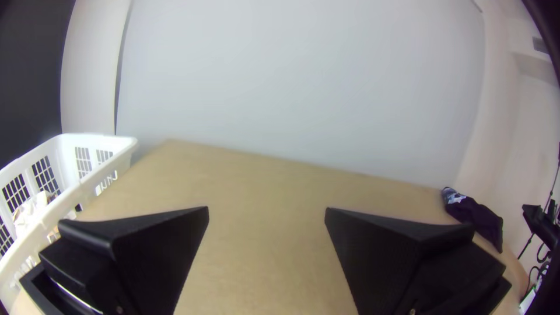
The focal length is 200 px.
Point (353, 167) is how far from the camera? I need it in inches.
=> Looks like 31.1 in.
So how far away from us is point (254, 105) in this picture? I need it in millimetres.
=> Its depth is about 702 mm.
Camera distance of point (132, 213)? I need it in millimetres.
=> I'd estimate 238 mm.
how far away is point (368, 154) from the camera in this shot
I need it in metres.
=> 0.765 m or so.
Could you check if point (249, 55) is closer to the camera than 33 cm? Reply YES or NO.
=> NO
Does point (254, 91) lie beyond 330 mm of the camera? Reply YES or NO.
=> YES
